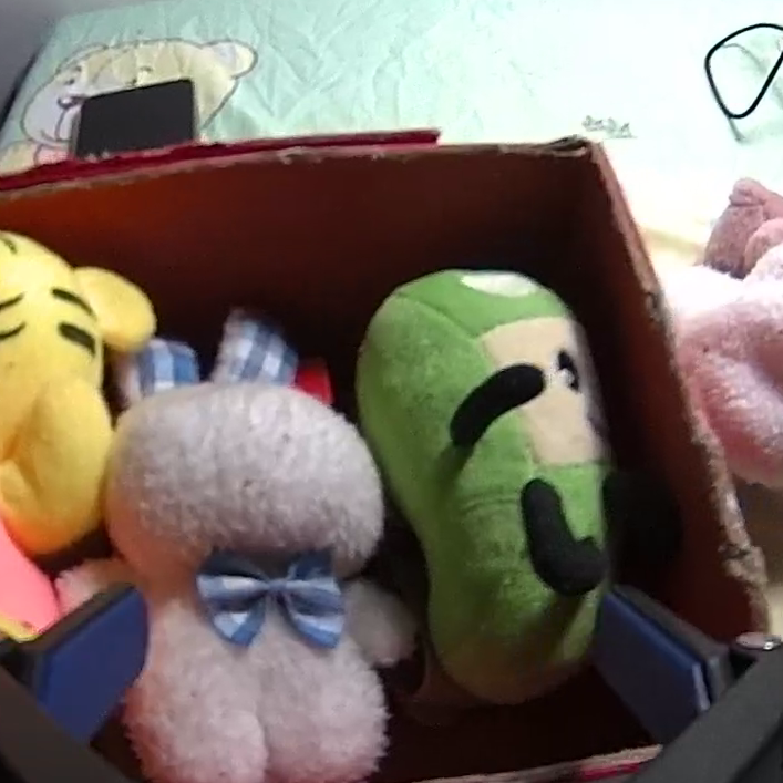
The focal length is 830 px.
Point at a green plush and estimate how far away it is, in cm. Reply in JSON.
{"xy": [487, 457], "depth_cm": 21.6}
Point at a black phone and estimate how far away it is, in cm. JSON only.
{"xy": [136, 120], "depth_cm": 45.5}
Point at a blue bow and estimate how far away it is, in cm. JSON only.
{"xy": [279, 593], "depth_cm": 20.7}
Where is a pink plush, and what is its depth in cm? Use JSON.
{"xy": [776, 370], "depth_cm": 25.1}
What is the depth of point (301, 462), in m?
0.21
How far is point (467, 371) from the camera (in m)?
0.22
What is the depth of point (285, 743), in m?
0.20
